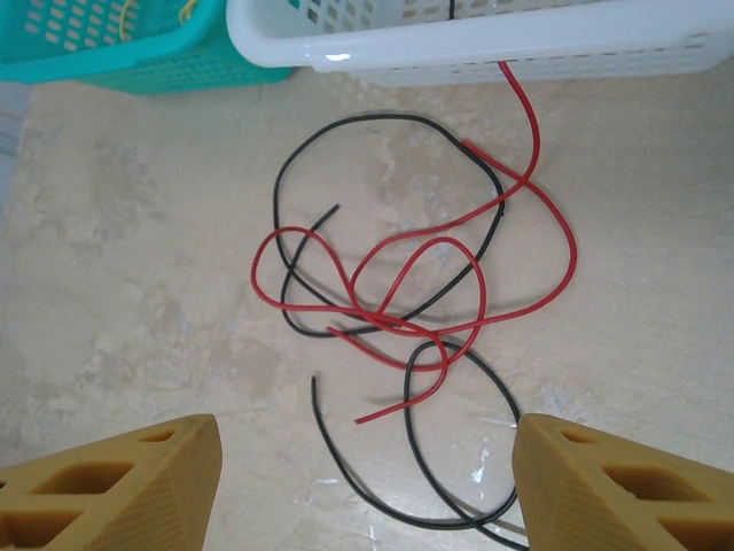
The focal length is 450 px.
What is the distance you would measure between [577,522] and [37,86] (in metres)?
0.668

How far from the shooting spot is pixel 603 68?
0.222 m

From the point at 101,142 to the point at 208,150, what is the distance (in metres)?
0.155

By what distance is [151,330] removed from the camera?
382mm

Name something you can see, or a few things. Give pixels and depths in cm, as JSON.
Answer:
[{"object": "table", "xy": [138, 287], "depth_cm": 39.7}]

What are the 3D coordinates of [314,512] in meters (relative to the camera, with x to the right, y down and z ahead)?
(-0.032, 0.155, 0.290)

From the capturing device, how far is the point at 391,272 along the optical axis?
0.941 ft

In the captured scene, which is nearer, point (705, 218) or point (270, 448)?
point (705, 218)

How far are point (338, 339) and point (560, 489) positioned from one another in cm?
23.0

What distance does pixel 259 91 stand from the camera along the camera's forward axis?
359 millimetres

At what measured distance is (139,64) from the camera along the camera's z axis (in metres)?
0.265

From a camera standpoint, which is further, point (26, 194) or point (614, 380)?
point (26, 194)

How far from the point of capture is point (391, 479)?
27.0cm

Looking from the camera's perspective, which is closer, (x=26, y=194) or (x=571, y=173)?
(x=571, y=173)

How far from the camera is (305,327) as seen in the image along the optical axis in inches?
12.26

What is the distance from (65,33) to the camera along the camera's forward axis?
15.11 inches

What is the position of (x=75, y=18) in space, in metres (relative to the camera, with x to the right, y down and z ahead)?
(-0.250, -0.219, 0.388)

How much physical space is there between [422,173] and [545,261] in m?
0.093
